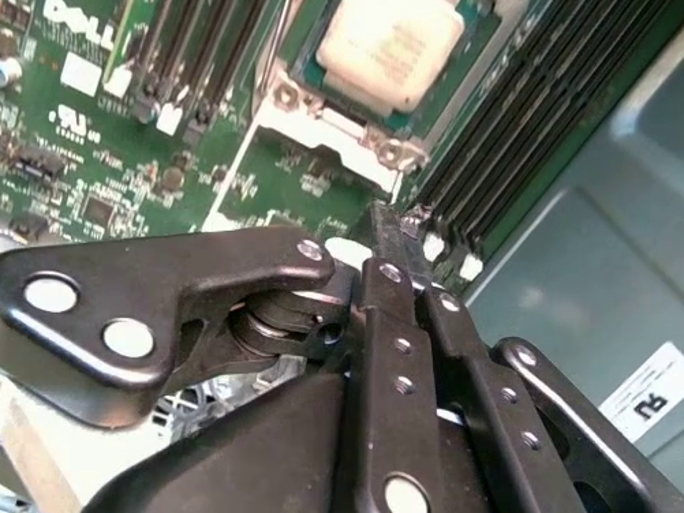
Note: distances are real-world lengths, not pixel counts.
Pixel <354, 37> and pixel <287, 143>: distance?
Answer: 2.0 in
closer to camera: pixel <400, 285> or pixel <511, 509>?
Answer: pixel <511, 509>
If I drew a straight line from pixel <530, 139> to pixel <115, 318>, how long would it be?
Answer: 7.4 in
